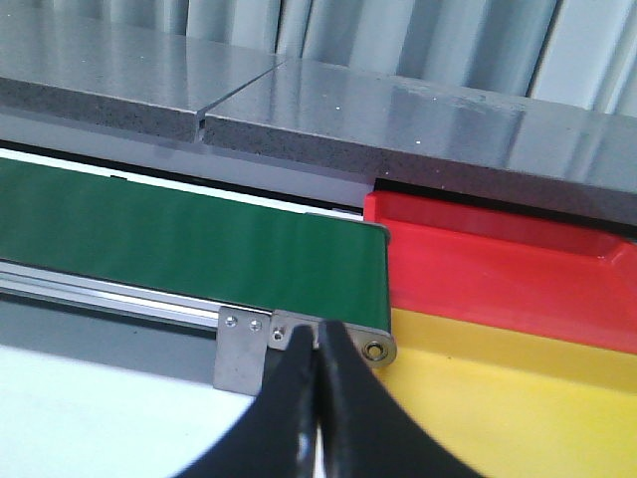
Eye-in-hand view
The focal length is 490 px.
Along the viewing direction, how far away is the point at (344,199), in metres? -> 0.629 m
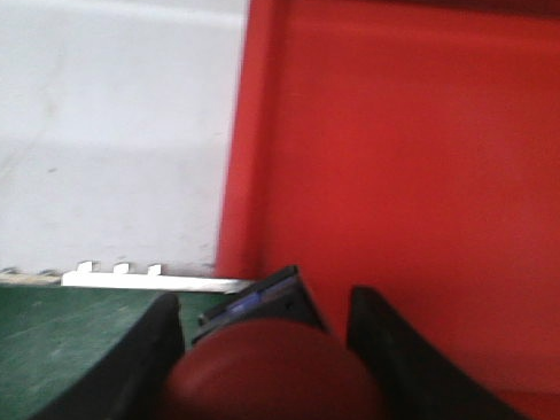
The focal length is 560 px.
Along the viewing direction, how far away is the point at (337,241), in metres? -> 0.307 m
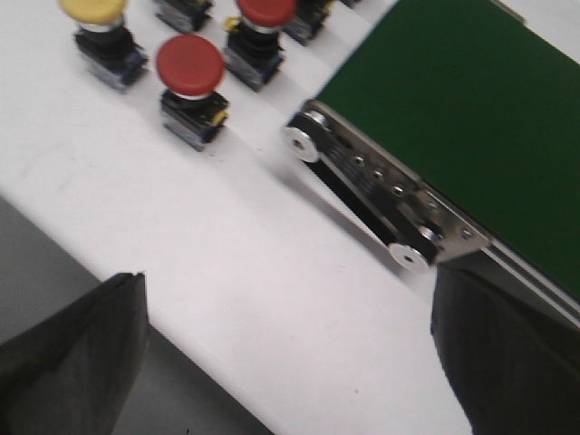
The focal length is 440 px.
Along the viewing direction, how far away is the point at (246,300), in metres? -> 0.286 m
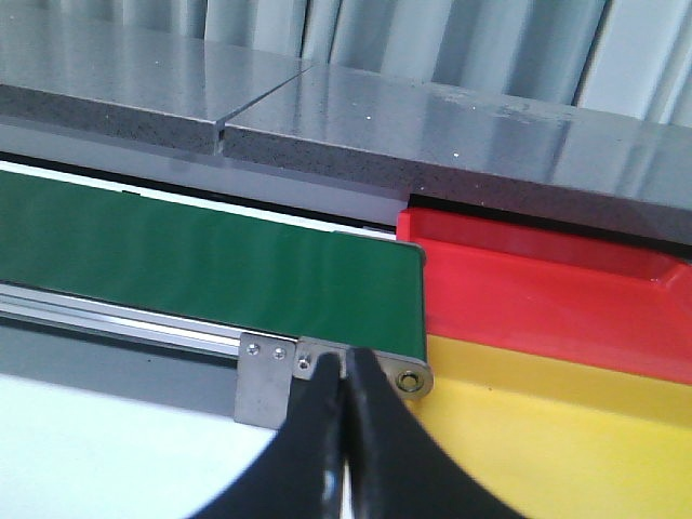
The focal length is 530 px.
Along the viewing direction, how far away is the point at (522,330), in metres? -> 0.477 m
